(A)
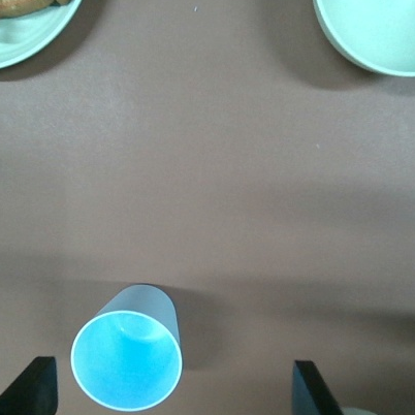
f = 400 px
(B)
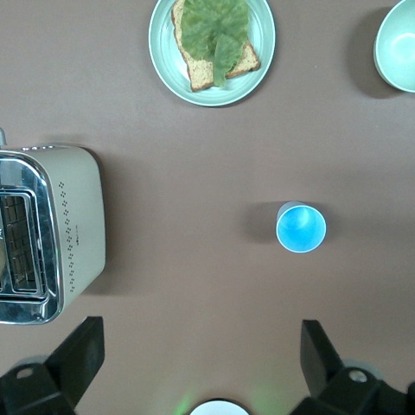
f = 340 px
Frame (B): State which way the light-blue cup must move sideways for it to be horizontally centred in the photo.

Left

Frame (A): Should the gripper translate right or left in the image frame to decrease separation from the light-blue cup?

Left

